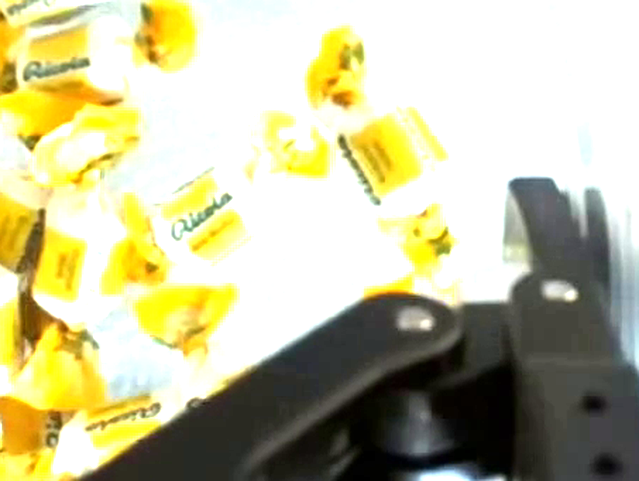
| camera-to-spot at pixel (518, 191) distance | 163 mm |
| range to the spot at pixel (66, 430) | 200 mm |
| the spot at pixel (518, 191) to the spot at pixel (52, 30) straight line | 95 mm |
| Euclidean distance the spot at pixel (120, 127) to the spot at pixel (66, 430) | 57 mm |
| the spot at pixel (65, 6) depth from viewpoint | 193 mm |
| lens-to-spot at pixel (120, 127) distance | 194 mm |
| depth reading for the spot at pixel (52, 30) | 197 mm |
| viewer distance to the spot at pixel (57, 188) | 195 mm |
